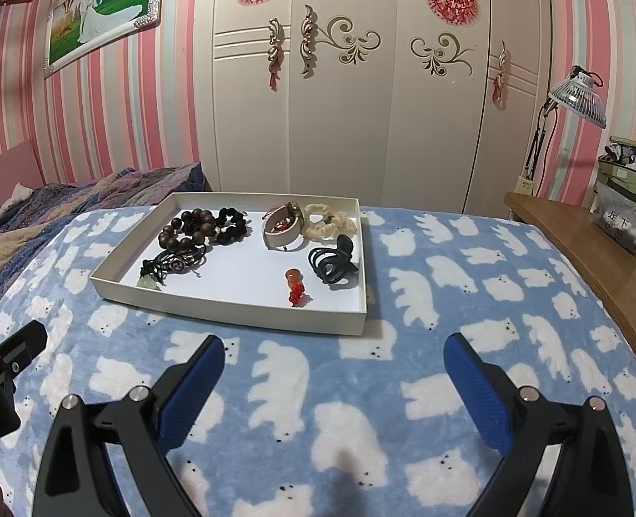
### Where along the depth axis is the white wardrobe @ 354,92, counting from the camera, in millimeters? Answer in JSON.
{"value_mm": 999}

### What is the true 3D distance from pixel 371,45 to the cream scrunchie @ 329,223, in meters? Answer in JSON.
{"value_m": 0.932}

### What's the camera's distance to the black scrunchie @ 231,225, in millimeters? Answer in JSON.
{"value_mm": 432}

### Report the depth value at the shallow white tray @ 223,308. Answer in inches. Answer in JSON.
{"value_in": 10.7}

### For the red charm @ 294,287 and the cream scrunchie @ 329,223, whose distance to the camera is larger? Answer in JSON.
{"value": "cream scrunchie"}

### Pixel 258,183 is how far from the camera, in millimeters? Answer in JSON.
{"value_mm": 1249}

